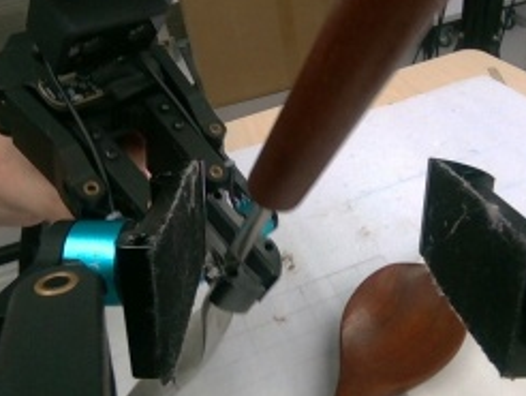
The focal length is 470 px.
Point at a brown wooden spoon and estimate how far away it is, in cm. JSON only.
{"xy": [400, 324], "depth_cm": 29.6}
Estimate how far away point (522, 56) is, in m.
1.978
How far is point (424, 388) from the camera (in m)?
0.272
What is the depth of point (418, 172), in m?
0.445
